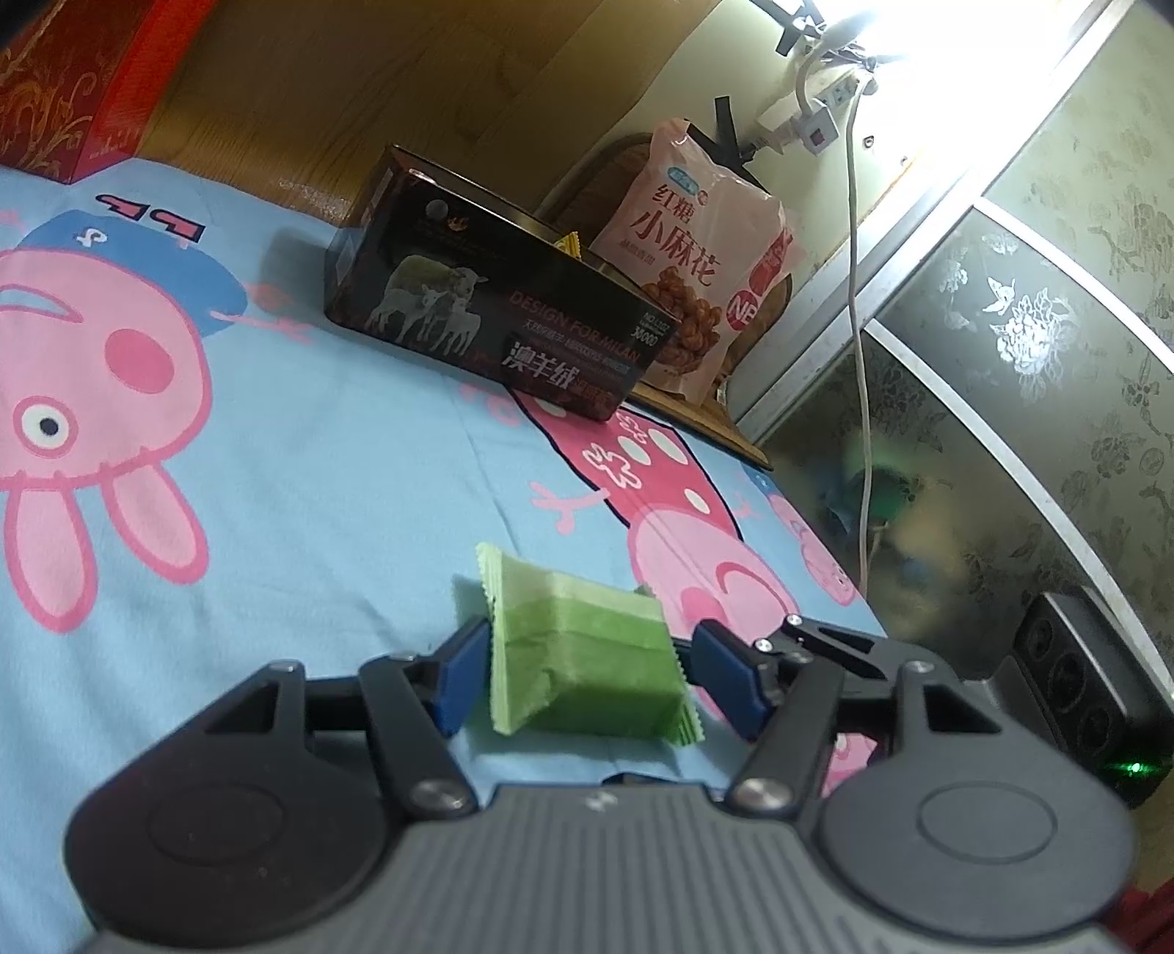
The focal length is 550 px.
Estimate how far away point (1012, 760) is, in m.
0.050
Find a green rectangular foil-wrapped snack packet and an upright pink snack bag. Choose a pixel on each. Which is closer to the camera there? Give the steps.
Green rectangular foil-wrapped snack packet: at (588, 657), depth ≈ 15.4 cm
Upright pink snack bag: at (698, 257), depth ≈ 46.0 cm
Compare the depths: 15.4 < 46.0
Answer: green rectangular foil-wrapped snack packet
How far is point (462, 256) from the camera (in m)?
0.239
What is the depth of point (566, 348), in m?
0.306
